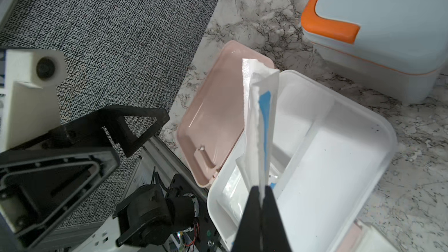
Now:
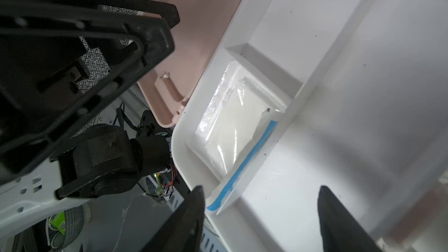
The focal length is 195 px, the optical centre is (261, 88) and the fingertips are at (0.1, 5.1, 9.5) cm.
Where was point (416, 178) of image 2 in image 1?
[351, 219]
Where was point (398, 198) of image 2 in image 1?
[342, 232]
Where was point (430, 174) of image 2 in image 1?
[355, 216]
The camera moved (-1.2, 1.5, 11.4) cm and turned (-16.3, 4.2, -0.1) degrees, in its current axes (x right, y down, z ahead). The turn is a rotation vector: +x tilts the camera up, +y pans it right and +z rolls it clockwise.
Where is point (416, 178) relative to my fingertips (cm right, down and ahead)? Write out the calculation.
In image 1: (351, 219)
Lens distortion: small
Without the rotation = (351, 219) rotated by (16.3, -4.2, 0.1) degrees = (324, 148)
Parallax in x = 324 - 416 = -92 px
Pixels from centre = 324 - 261 = 63 px
Depth = (focal length · move right - pixels from centre · move ahead) / parallax = (195 · (-1.2) - 63 · 11.4) / (-92) = (-234 - 718.2) / (-92) = -952.2 / (-92) = 10.3 cm
Right of the camera ≈ 8.2 cm
Down from the camera ≈ 4.4 cm
From the fingertips = (right, down, depth) - fingertips = (8.2, 4.4, 10.3) - (0.1, 5.1, 9.5) = (8.1, -0.7, 0.8) cm
Is that point where the fingertips would close? no
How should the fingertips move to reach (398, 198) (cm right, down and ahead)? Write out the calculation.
In image 1: (342, 232)
Lens distortion: small
Without the rotation = (342, 232) rotated by (16.3, -4.2, 0.1) degrees = (315, 157)
Parallax in x = 315 - 398 = -83 px
Pixels from centre = 315 - 261 = 54 px
Depth = (focal length · move right - pixels from centre · move ahead) / parallax = (195 · (-1.2) - 54 · 11.4) / (-83) = (-234 - 615.6) / (-83) = -849.6 / (-83) = 10.2 cm
Right of the camera ≈ 7.2 cm
Down from the camera ≈ 5.4 cm
From the fingertips = (right, down, depth) - fingertips = (7.2, 5.4, 10.2) - (0.1, 5.1, 9.5) = (7.1, 0.3, 0.7) cm
Is that point where the fingertips would close? no
